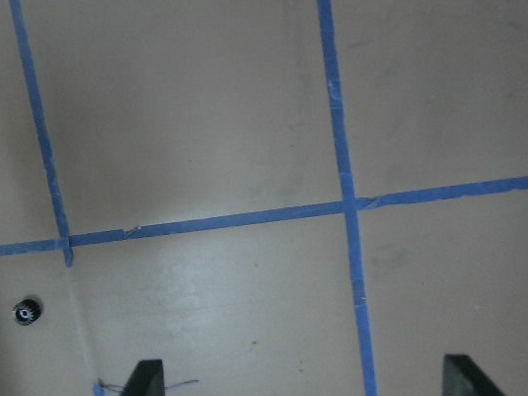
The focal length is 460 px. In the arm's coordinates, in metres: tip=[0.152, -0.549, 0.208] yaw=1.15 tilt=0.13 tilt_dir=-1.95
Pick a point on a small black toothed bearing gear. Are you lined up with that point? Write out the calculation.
Small black toothed bearing gear: pixel (26, 312)
Where the gripper would land: (316, 241)
Error right in the image ≈ -0.263 m
Error up in the image ≈ -0.066 m
Image right, in the arm's axes = (cos(yaw), sin(yaw)) = (cos(1.15), sin(1.15)) = (0.408, 0.913)
Image up, in the arm's axes = (-sin(yaw), cos(yaw)) = (-0.913, 0.408)
Move = error right * image right + error up * image up = -0.263 * (0.408, 0.913) + (-0.066) * (-0.913, 0.408) = (-0.047, -0.267) m
Goal = tip + move = (0.152, -0.549) + (-0.047, -0.267) = (0.105, -0.816) m
Length of the move = sqrt((-0.047)^2 + (-0.267)^2) = 0.271 m
Lined up (within 0.02 m)? 0.271 >= 0.02, so no
